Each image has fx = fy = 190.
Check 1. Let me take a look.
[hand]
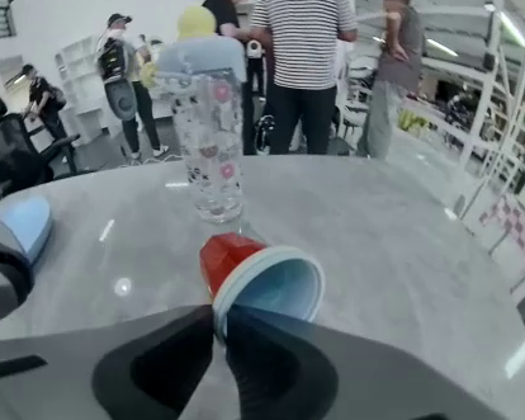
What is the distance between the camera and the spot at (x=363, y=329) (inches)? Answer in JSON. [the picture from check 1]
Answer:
{"result_in": 6.7}
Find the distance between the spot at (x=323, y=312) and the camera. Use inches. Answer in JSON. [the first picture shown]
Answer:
{"result_in": 7.2}
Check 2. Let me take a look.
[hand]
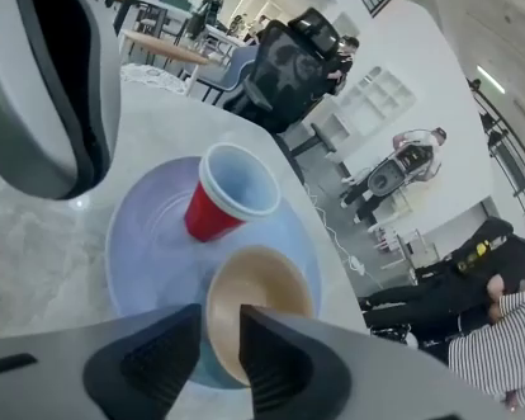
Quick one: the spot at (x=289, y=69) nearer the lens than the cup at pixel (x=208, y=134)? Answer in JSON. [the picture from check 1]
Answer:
{"result": false}
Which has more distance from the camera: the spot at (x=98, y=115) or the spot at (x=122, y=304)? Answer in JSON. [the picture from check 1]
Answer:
{"result": "spot at (x=98, y=115)"}
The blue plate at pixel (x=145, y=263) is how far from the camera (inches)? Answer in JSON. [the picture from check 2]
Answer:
{"result_in": 5.7}
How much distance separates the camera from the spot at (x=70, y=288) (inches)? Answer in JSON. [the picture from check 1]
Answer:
{"result_in": 6.1}
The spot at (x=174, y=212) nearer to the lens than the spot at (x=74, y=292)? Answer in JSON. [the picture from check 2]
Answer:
{"result": false}
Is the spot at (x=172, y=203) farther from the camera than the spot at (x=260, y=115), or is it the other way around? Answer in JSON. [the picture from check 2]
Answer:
{"result": "spot at (x=260, y=115)"}
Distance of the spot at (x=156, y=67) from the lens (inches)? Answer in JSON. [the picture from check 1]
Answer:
{"result_in": 5.1}
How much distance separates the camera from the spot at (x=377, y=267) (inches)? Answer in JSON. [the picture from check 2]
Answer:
{"result_in": 96.6}
